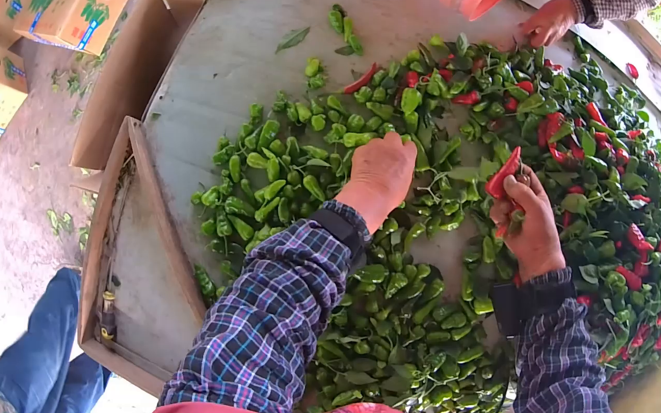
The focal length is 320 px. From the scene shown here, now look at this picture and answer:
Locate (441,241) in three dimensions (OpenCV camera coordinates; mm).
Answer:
(170, 54, 472)

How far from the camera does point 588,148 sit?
0.376m

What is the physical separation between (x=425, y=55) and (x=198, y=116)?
387 mm

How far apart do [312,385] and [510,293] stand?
0.329m

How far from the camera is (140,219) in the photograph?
0.483m

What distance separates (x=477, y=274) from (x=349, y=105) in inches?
13.26

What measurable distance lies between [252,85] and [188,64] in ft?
0.464

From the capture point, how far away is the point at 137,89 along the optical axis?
29.75 inches

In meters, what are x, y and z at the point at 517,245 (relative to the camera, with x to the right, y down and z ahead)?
(0.233, 0.049, 0.348)

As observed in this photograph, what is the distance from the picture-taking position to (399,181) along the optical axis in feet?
1.244

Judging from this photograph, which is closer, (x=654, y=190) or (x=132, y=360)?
(x=654, y=190)

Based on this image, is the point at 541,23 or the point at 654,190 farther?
the point at 541,23

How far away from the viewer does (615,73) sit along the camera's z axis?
0.483 metres

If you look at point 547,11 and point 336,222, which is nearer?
point 336,222

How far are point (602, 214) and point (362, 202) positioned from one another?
368 mm

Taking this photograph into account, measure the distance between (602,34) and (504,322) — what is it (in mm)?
707

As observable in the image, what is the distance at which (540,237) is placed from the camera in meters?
0.314

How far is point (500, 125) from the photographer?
1.538 ft

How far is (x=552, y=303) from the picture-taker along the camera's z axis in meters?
0.294

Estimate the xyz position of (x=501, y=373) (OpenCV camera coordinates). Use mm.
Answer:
(298, 301, 454)

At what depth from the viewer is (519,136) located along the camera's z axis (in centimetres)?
45.7
